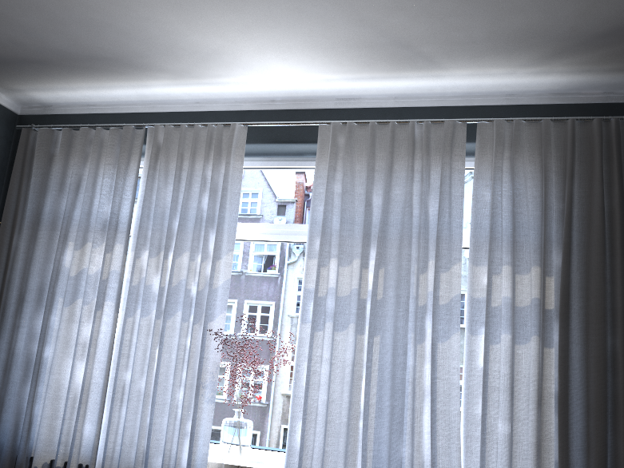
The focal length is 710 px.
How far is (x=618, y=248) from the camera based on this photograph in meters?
3.48

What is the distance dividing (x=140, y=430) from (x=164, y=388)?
26 centimetres

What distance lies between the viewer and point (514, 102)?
13.1 ft

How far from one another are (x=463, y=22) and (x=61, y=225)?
106 inches

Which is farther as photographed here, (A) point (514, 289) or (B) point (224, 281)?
(B) point (224, 281)

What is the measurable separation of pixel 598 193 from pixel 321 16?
1.64 m

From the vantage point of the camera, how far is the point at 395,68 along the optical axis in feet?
12.5

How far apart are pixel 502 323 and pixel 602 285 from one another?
0.51 meters

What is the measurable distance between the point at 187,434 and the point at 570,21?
2.85m

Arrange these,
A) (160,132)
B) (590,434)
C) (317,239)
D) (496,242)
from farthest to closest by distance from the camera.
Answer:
(160,132) → (317,239) → (496,242) → (590,434)

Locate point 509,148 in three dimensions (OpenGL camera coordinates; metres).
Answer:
(1.05, 0.46, -3.79)

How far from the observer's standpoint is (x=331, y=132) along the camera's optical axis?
4023mm

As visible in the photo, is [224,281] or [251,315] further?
[251,315]

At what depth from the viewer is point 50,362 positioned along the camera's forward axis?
4.24 metres

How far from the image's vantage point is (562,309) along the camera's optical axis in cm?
349

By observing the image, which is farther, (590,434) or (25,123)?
(25,123)

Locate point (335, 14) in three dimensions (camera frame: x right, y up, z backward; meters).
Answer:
(0.11, 1.04, -3.33)

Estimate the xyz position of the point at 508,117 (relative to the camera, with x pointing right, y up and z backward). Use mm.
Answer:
(1110, 661, -4004)

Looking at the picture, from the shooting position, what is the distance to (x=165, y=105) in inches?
181

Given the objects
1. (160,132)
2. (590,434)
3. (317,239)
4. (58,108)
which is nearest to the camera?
(590,434)

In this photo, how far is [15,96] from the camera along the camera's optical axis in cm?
472

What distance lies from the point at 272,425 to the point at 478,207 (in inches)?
68.1

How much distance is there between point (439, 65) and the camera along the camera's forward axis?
3743mm
